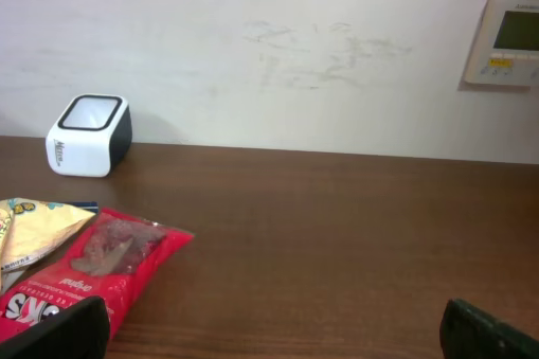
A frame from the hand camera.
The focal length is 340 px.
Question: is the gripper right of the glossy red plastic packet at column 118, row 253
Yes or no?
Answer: Yes.

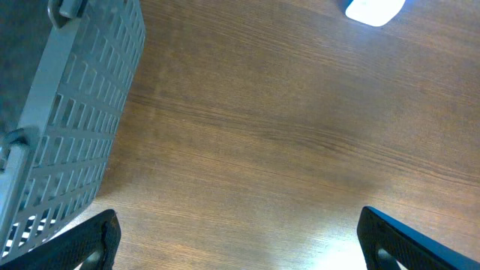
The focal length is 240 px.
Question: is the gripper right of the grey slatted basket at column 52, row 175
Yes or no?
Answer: Yes.

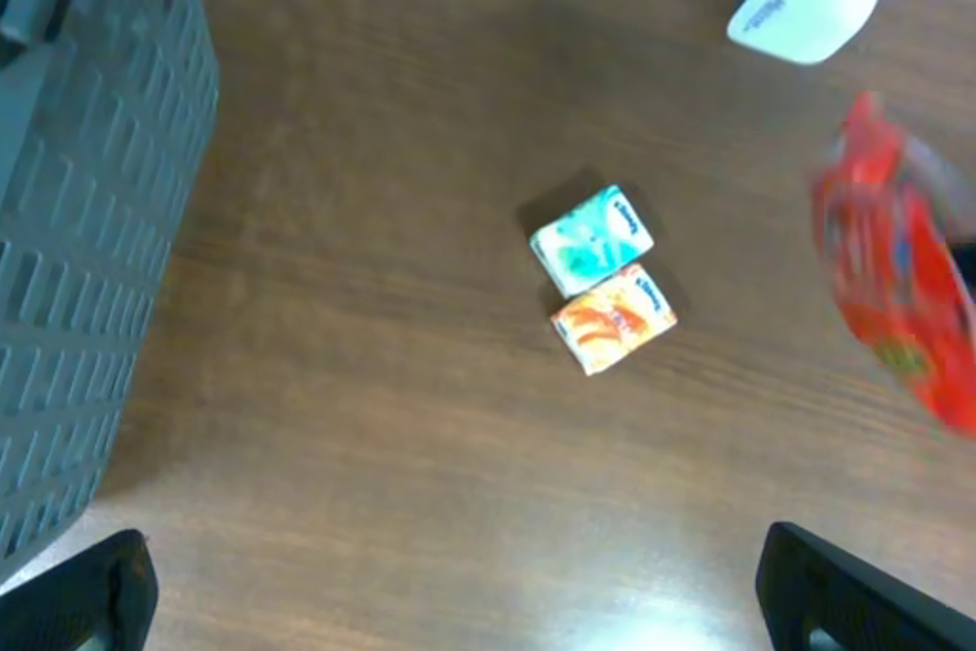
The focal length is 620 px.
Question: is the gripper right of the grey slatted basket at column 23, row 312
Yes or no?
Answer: Yes.

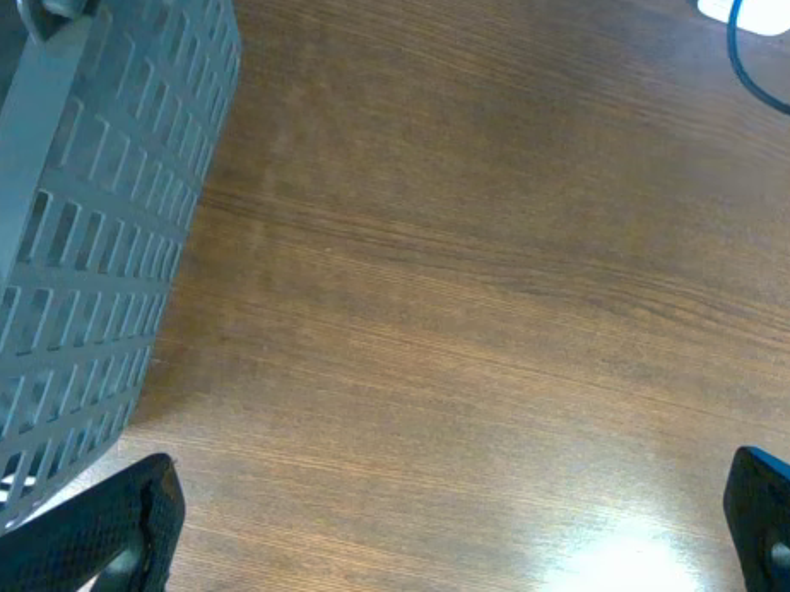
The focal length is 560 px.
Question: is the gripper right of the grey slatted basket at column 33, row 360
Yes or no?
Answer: Yes.

